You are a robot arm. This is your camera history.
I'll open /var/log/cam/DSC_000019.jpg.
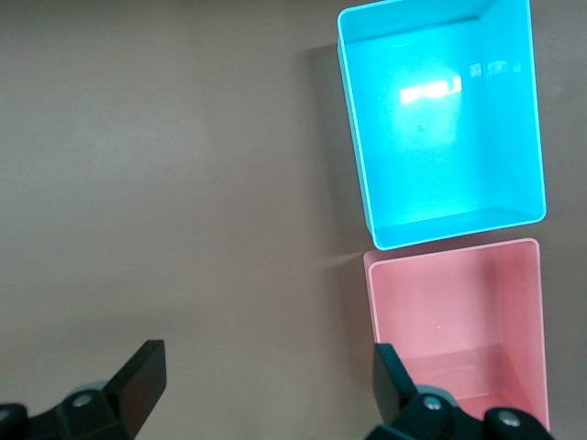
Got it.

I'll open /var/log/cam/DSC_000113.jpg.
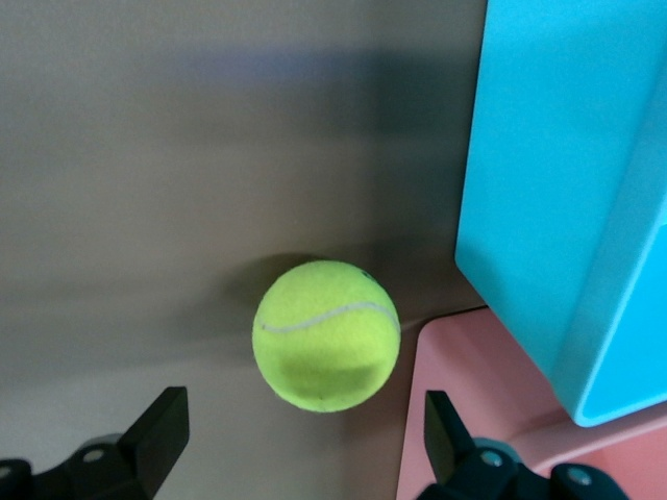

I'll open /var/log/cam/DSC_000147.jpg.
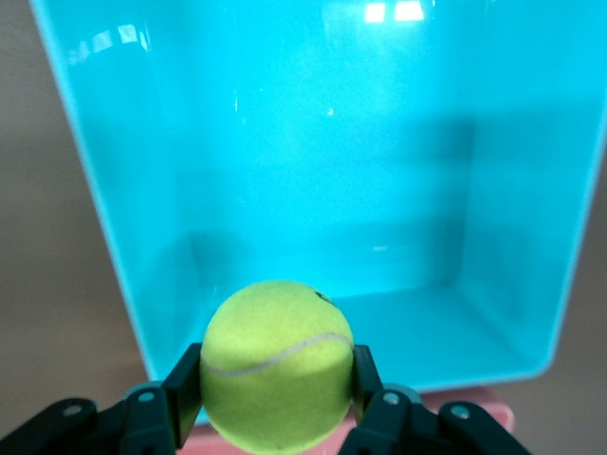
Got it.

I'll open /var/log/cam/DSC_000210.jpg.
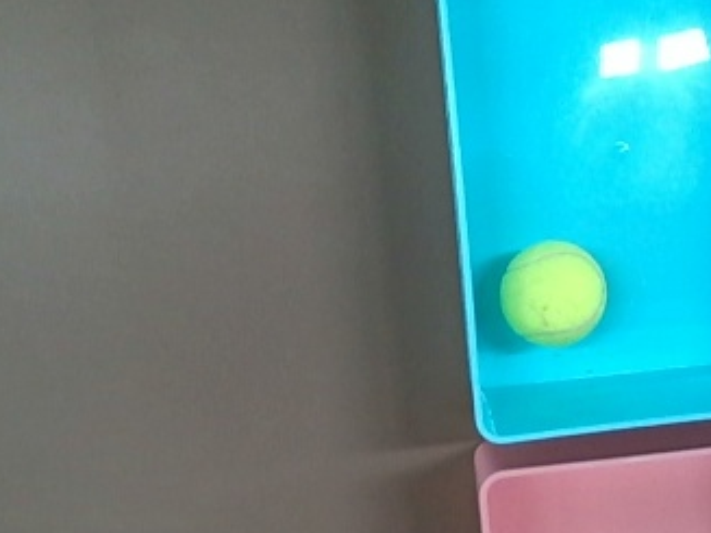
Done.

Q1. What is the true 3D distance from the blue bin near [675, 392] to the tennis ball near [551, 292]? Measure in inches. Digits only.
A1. 3.8

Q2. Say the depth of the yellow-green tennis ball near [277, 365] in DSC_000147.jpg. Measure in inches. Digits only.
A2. 5.0

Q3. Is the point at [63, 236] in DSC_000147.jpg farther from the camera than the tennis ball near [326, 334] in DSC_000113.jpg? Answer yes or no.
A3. yes

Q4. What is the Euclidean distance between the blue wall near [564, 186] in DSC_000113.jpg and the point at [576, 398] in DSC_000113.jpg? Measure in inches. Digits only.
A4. 2.9

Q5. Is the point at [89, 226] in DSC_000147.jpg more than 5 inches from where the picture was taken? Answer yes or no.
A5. yes

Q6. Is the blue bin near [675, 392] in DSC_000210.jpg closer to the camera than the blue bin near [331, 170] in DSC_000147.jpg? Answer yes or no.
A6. no

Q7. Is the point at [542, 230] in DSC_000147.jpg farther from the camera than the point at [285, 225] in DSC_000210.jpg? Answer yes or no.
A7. no

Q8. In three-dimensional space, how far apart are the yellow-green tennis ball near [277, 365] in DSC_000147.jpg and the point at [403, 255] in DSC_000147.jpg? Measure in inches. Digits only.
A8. 7.9

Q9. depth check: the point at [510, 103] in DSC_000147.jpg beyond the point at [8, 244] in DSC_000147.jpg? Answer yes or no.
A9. no

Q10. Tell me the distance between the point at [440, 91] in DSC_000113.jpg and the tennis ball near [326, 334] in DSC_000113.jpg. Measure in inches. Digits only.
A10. 4.4

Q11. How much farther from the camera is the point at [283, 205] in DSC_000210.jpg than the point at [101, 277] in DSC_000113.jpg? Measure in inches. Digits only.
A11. 15.5

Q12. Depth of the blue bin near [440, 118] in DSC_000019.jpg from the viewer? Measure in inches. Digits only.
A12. 21.8

